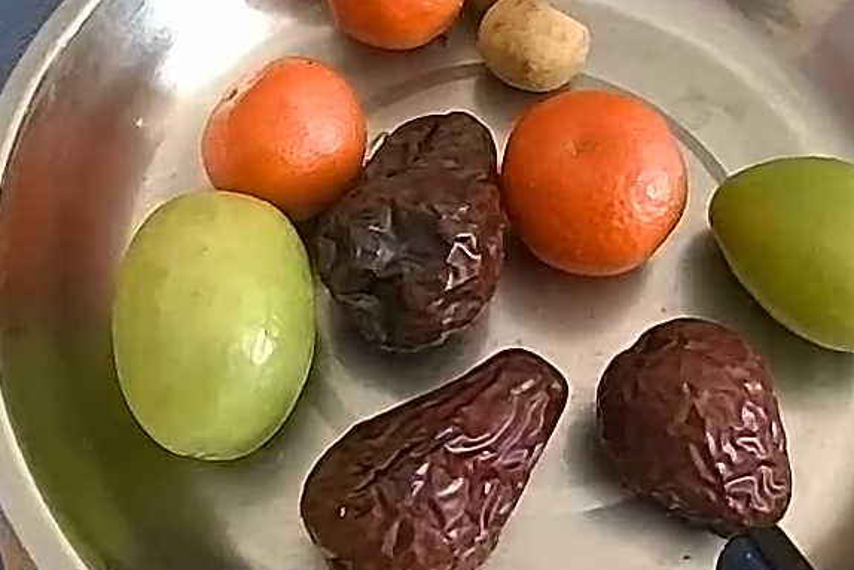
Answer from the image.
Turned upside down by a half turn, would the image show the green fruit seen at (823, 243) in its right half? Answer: No
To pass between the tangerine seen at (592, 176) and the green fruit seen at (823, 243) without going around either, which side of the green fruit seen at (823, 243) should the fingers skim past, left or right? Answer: Left
